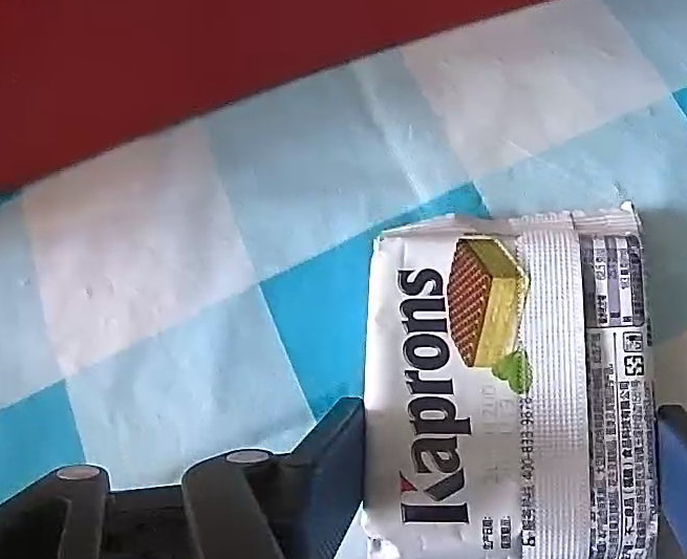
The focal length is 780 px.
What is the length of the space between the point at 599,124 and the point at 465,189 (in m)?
0.038

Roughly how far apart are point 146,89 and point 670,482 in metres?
0.149

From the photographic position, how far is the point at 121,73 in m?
0.181

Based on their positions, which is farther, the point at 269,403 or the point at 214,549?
the point at 269,403

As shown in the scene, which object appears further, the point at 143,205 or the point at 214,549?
the point at 143,205

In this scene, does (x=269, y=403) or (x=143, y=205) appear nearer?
(x=269, y=403)

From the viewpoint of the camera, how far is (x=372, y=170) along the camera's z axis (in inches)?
7.45

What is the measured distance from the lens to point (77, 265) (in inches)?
7.75

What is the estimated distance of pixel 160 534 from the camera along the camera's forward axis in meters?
0.099

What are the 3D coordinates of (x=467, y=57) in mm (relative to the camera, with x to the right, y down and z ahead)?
(31, -58, 196)

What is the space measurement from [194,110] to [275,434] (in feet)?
0.284

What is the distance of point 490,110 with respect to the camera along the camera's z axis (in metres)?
0.189

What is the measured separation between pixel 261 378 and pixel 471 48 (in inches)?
3.89

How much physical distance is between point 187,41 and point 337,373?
0.084m

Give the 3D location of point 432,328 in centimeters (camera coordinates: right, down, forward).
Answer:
(1.7, 0.9, 14.9)

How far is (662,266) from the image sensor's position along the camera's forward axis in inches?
6.59

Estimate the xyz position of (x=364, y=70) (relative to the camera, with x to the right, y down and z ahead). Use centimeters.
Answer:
(0.4, -5.4, 20.0)

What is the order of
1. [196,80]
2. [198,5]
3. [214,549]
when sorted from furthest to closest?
[196,80], [198,5], [214,549]

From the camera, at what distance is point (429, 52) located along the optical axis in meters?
0.198

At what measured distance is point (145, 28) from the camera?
0.557 ft

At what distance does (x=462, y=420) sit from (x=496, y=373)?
0.011m

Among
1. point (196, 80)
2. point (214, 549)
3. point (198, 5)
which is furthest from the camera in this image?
point (196, 80)

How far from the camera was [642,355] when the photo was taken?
0.140 m
